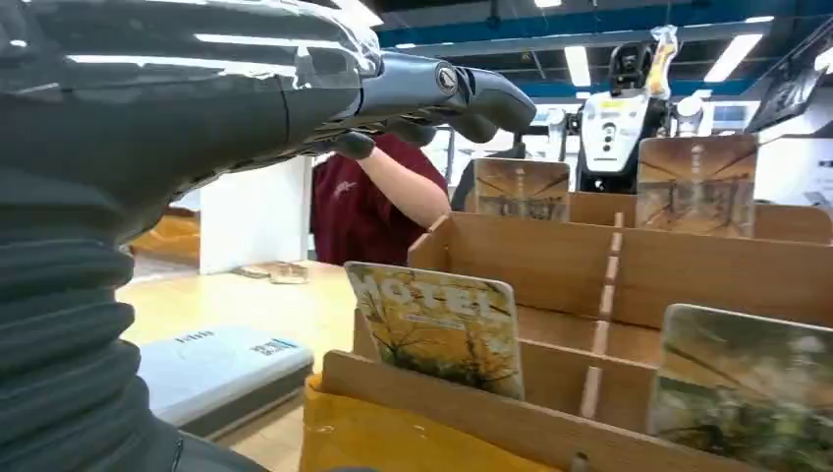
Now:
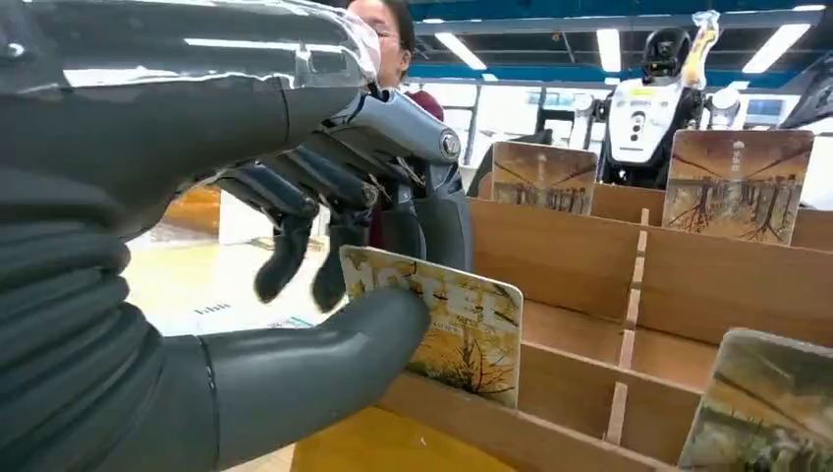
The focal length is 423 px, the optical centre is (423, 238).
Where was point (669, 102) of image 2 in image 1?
[637, 113]
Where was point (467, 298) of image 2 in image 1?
[463, 297]
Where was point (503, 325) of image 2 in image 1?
[499, 317]
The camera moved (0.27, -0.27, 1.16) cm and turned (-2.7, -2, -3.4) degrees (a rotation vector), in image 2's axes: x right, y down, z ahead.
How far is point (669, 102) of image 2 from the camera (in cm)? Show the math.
Match in image 1: (637, 113)
Lens distortion: small
With the camera's turn undone = (637, 113) rotated by (2.7, 2, 3.4) degrees = (667, 102)
Shift in x = 667 - 669 = -2 px, too small to triangulate
Estimated depth ≈ 87.3 cm
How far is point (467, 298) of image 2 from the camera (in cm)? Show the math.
Match in image 1: (463, 297)
Lens distortion: small
With the camera's turn undone = (463, 297) rotated by (2.7, 2, 3.4) degrees = (475, 280)
Shift in y = 280 - 298 = -18 px
Pixels from centre = 280 - 238 = 42 px
Depth = (focal length * move down - pixels from centre * move ahead) / shift = (423 * (-0.27) - 42 * 1.16) / (-18) = (-114.21 - 48.72) / (-18) = -162.93 / (-18) = 9.1 cm
